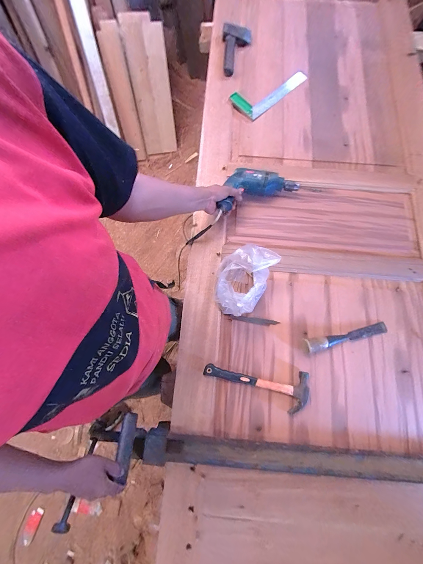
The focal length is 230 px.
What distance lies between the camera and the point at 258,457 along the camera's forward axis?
572 mm

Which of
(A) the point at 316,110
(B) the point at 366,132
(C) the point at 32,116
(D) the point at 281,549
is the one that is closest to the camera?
(C) the point at 32,116

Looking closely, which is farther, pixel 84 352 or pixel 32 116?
pixel 84 352

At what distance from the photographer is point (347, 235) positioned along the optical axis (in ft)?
2.48

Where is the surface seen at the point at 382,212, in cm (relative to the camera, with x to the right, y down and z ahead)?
(57.0, -23.2, 78.5)

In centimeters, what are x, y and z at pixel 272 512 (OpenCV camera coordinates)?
(14.5, 54.5, 55.1)

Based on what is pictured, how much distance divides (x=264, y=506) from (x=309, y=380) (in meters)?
0.31

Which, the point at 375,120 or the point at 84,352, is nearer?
the point at 84,352

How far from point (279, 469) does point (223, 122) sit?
3.643 feet

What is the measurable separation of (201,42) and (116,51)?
73.8cm

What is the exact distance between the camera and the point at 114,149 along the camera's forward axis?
336 millimetres

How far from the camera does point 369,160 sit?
0.86m

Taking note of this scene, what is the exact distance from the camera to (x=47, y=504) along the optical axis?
1.39 m

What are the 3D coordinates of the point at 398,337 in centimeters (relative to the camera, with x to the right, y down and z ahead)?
(53.6, 15.9, 67.2)

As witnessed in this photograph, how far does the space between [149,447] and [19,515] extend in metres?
1.60

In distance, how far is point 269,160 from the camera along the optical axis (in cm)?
82.9

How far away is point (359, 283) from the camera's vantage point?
708mm

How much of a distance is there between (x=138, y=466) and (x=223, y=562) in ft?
3.31

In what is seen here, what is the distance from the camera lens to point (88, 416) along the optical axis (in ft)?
1.32

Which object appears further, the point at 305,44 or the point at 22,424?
the point at 305,44

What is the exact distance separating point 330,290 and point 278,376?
29.4 cm

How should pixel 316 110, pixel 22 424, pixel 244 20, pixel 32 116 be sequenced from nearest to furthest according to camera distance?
pixel 32 116, pixel 22 424, pixel 316 110, pixel 244 20

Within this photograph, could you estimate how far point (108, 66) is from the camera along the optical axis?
152.2 cm
